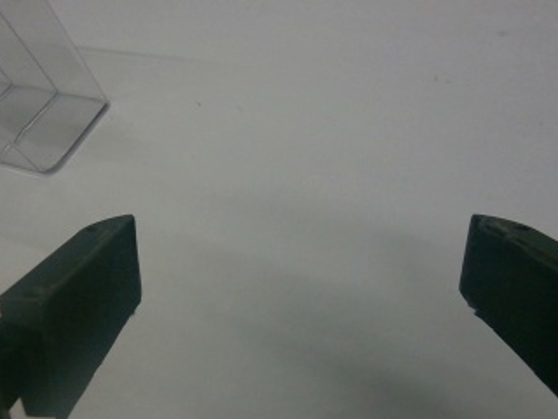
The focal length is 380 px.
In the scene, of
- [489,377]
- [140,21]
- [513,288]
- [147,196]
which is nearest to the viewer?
[513,288]

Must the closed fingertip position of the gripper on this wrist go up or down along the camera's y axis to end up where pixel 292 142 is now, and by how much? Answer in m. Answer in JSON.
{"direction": "up", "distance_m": 0.039}

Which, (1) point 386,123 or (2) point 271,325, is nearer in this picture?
(2) point 271,325

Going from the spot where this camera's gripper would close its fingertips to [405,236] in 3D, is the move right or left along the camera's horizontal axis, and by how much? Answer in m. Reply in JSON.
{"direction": "right", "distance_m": 0.045}

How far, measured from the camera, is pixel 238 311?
0.14 meters

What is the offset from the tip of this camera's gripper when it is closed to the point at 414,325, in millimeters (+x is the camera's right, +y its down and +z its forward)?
(42, 34, 20)

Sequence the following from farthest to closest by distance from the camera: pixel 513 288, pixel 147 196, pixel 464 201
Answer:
pixel 147 196, pixel 464 201, pixel 513 288

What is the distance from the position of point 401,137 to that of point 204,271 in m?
0.11

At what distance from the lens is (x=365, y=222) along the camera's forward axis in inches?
6.17

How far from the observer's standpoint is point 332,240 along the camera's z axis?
0.506 feet

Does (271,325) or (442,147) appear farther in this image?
(442,147)

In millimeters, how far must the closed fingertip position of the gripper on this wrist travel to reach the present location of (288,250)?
43

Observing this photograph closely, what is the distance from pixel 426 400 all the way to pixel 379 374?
15mm

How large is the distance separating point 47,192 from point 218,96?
4.09 inches

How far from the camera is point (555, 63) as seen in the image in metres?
0.19

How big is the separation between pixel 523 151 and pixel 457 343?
0.09 m

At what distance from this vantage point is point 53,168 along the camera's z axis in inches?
7.85

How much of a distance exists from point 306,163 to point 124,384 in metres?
0.12

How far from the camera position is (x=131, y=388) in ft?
0.43

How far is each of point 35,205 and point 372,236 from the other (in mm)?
164

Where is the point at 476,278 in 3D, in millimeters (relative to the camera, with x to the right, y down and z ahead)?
(47, 16, 91)

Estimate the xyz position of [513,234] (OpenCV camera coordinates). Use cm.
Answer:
(4.9, 0.5, 8.2)

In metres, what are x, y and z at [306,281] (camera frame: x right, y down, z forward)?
(0.010, 0.028, 0.146)

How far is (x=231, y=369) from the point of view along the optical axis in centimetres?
13.2

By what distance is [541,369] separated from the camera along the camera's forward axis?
0.07 meters

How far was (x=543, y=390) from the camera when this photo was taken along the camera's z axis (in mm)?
118
